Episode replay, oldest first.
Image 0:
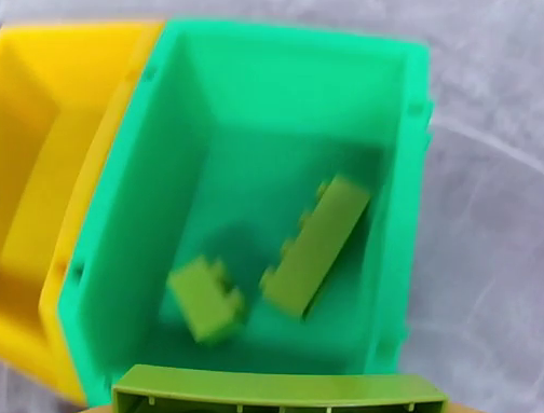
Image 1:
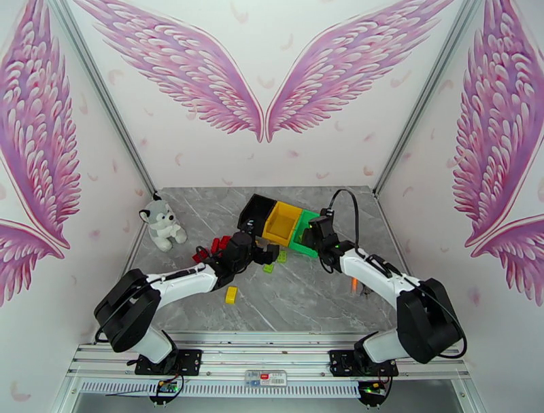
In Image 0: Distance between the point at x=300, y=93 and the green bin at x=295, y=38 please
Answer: 0.037 m
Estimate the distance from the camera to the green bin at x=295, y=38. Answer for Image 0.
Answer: 0.184 m
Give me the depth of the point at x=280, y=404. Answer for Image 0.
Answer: 0.065 m
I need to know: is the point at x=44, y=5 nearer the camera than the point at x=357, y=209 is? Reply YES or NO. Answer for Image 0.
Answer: NO
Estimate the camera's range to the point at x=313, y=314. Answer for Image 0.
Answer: 0.216 m
